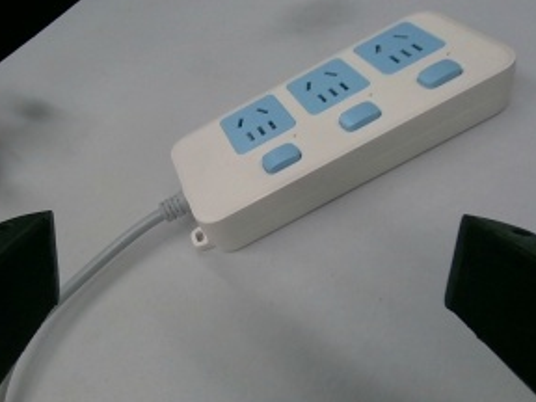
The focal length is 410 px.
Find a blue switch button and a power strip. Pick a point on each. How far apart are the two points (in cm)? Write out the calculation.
Blue switch button: pixel (443, 69), depth ≈ 18.7 cm
Power strip: pixel (406, 88), depth ≈ 19.2 cm
Gap across the image ≈ 1.7 cm
Depth gap = 19.2 − 18.7 = 0.5 cm
Distance = √(gap across the image² + depth gap²) = √(1.7² + 0.5²) = 1.8 cm
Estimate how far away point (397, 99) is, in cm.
19.0
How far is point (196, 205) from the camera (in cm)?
19.9
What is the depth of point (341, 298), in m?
0.172
